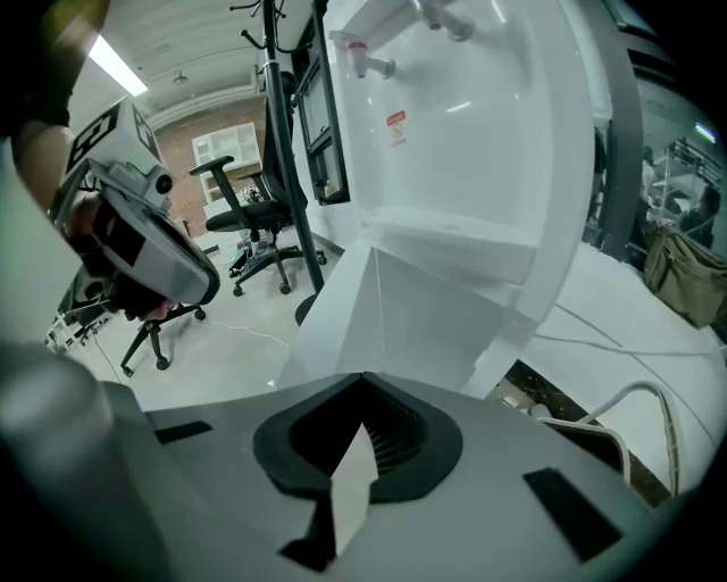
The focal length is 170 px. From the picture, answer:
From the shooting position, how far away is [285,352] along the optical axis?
59.9 centimetres

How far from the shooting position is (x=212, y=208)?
1903 mm

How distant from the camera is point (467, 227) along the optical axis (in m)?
0.129

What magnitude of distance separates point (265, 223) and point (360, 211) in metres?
0.867

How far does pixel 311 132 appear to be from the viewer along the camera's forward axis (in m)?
1.704

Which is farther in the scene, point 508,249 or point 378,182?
point 378,182

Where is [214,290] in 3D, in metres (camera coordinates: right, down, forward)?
(-0.097, 0.003, 0.090)

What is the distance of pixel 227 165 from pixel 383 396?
3.669 metres

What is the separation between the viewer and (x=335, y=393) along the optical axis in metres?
0.080

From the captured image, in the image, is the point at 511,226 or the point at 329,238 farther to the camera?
the point at 329,238

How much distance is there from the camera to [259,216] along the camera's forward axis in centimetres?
79.8

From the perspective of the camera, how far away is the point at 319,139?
4.913 feet

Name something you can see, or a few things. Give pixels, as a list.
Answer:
- door (398, 314)

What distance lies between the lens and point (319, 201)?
1408 mm

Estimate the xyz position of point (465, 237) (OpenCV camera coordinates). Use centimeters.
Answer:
(7.7, -3.7, 11.4)

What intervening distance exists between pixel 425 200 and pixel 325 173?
2.184m

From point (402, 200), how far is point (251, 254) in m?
1.538

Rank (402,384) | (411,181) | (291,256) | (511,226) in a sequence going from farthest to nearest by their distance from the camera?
(291,256) > (411,181) > (511,226) > (402,384)
